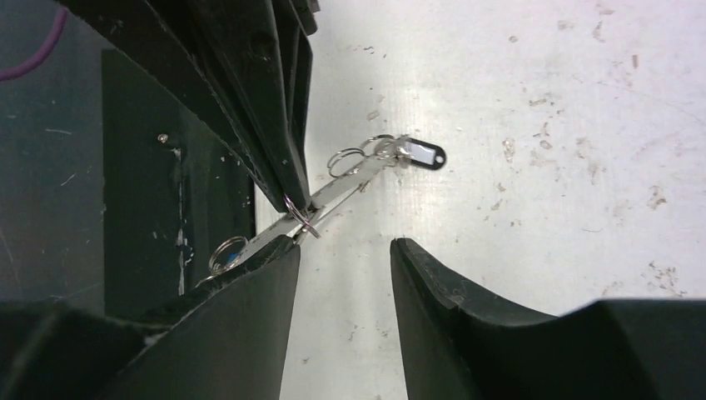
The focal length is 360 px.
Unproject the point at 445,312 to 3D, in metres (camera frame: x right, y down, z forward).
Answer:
(0.019, 0.023, 0.073)

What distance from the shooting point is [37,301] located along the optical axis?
317 millimetres

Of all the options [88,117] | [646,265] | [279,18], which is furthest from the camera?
[88,117]

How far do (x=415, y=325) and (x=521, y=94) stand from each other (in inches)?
11.25

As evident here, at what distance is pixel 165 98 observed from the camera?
32.7 cm

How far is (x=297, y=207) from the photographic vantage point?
0.552 feet

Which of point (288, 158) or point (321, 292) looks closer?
point (288, 158)

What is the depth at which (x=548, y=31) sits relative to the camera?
32.3cm

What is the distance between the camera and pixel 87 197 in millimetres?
323

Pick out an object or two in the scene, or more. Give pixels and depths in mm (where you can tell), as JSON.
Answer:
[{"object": "black key", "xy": [422, 153], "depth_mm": 318}, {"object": "keyring", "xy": [340, 157]}]

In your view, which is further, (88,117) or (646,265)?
(88,117)

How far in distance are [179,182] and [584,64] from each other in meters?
0.377

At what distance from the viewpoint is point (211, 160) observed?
32.3cm

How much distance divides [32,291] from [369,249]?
302 mm

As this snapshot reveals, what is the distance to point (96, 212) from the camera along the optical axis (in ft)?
1.056

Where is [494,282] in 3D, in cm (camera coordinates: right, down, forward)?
(12.4, 7.1, 30.9)

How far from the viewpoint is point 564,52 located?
12.65 inches
